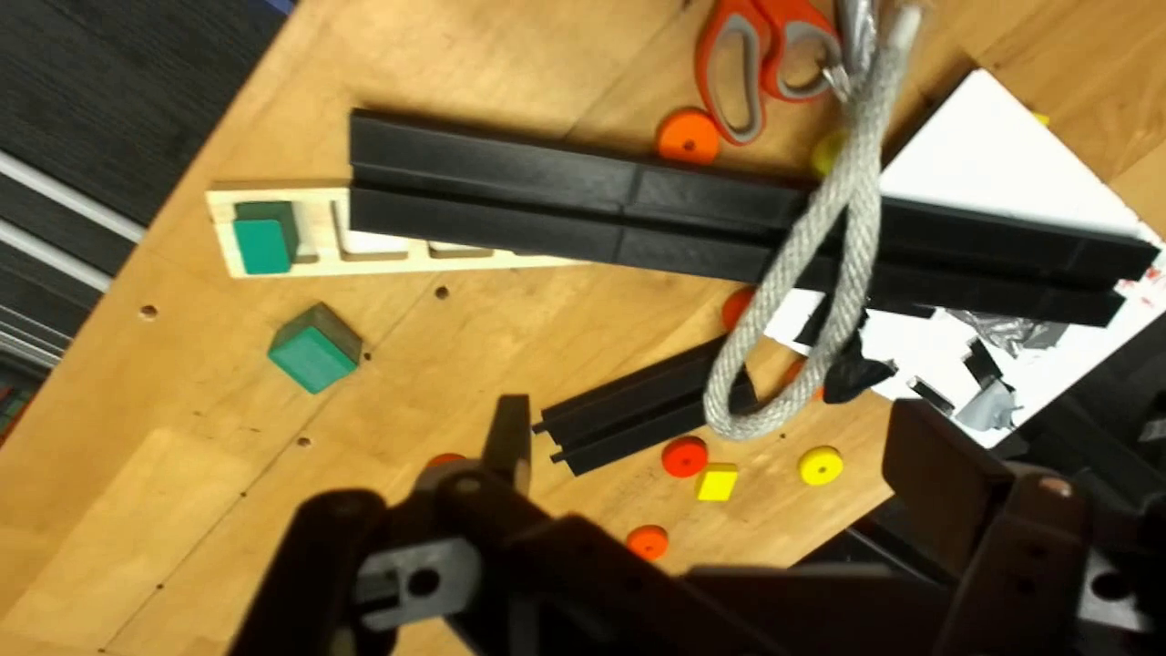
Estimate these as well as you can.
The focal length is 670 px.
Input: Swinging the camera right or left: which one points it more at the wooden peg board at column 338, row 251?
Output: left
Input: If the orange disc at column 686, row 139 and the green block at column 313, row 352 were swept rightward together in the camera's view, which of the orange disc or the green block at column 313, row 352 would be at the back, liable to be bumped from behind?
Output: the green block
Input: Which half of a mirrored copy of this photo contains the green block at column 313, row 352, right or left?
Output: right
Input: Which side of the wooden peg board at column 338, row 251 would you tap to send it away from the middle of the picture, left or right?
Output: right
